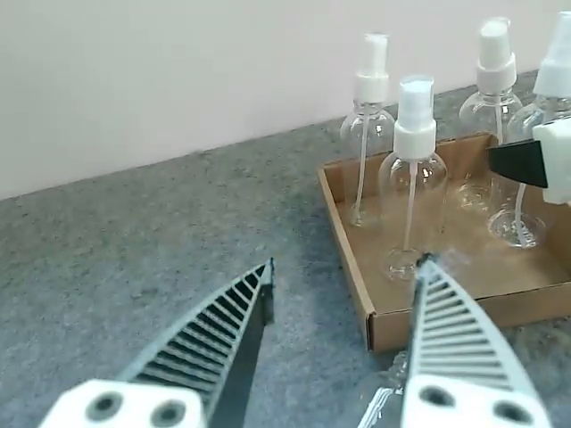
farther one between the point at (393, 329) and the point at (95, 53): the point at (95, 53)
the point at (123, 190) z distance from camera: 43.1 cm
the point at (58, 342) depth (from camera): 29.5 cm
